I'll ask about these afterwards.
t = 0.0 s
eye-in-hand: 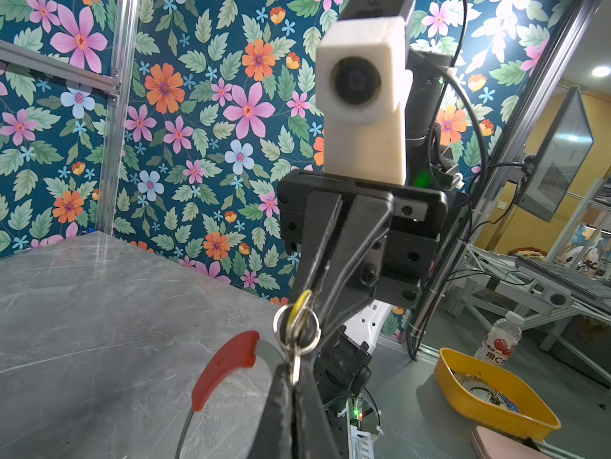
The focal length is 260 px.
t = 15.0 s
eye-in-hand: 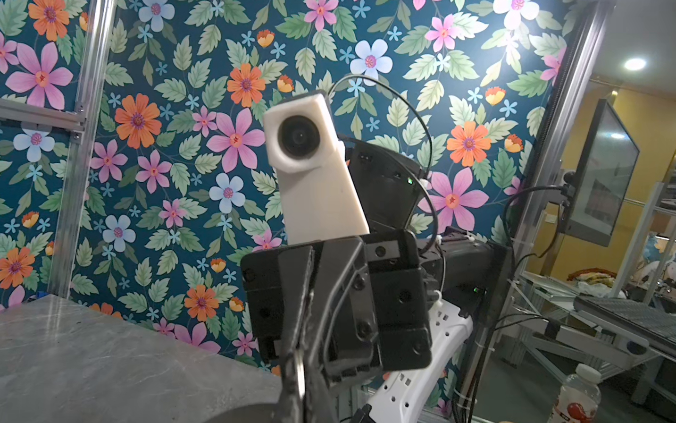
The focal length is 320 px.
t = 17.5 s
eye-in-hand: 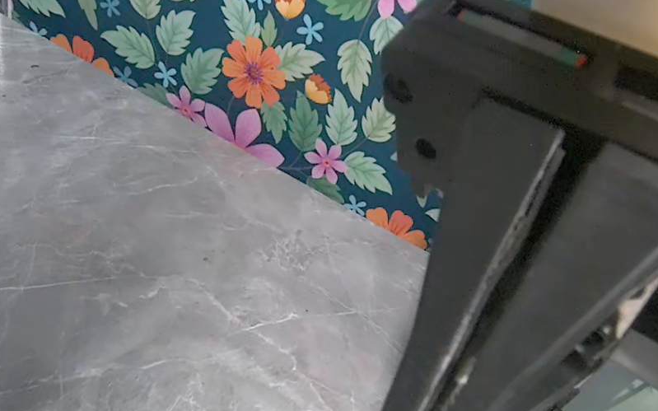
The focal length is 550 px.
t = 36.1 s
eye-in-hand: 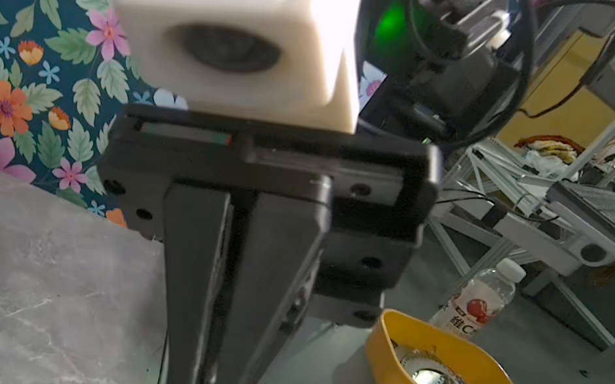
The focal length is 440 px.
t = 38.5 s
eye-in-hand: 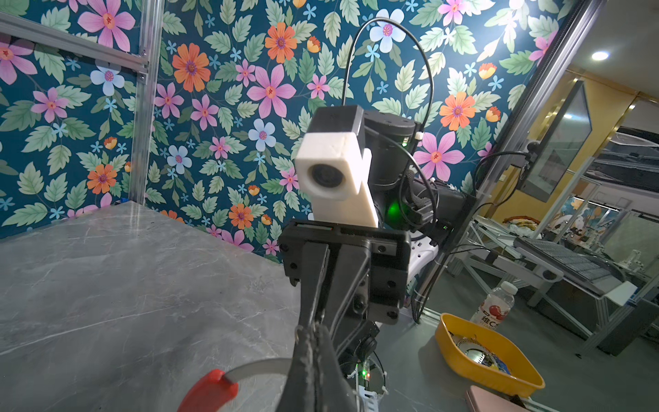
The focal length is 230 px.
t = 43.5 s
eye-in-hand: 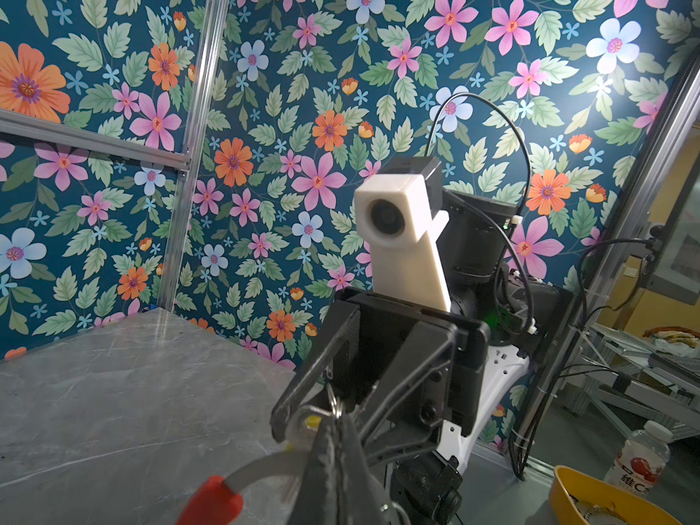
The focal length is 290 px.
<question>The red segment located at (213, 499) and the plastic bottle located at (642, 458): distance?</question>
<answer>approx. 93.2 cm</answer>
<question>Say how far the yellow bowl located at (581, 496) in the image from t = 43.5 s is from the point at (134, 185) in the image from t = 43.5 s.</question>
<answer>approx. 117.6 cm</answer>
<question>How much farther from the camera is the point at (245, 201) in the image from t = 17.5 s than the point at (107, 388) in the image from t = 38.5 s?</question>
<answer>32.8 cm</answer>
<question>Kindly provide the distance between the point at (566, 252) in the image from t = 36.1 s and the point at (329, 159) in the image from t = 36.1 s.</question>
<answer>approx. 68.9 cm</answer>
